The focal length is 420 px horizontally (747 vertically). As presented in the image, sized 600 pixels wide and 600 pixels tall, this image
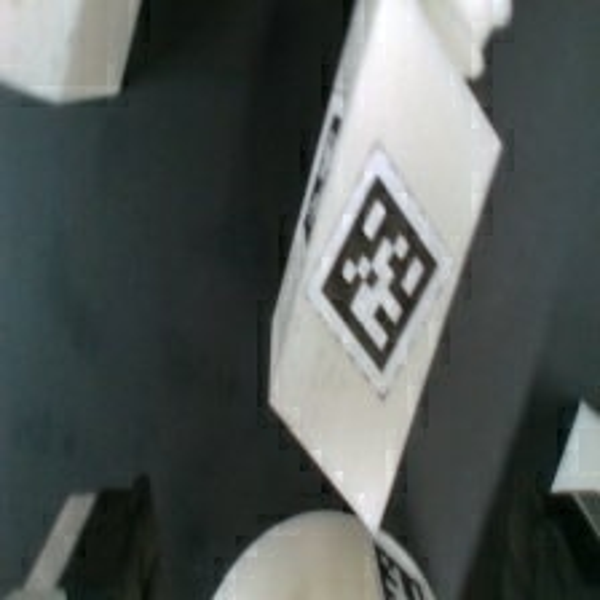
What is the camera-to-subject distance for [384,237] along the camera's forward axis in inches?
3.89

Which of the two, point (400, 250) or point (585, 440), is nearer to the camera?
point (400, 250)

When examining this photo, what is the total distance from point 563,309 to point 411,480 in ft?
0.198

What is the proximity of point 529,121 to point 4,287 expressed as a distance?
0.165 meters

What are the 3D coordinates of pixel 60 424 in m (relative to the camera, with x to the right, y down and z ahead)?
(-0.080, 0.024, 0.139)

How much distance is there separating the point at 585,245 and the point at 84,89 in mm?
150

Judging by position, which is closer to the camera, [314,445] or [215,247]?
[314,445]

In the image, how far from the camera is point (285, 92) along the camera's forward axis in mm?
126

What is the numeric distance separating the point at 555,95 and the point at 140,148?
0.415 ft

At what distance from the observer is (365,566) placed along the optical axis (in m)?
0.137

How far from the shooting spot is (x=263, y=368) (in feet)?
0.458

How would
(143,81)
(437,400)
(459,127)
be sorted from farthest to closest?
1. (437,400)
2. (143,81)
3. (459,127)

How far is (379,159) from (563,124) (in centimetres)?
7.5

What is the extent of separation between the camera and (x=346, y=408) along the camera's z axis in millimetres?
105

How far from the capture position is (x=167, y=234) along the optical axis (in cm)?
13.1

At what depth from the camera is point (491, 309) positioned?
14.1cm

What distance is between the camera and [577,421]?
0.484ft

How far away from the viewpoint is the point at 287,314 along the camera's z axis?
0.107 meters

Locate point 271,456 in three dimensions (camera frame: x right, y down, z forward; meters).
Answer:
(-0.011, 0.031, 0.145)

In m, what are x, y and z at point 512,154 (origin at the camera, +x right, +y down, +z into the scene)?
(0.065, -0.025, 0.133)

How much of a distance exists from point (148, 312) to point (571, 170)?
0.137 m

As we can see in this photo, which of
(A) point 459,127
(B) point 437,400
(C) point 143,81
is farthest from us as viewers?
(B) point 437,400
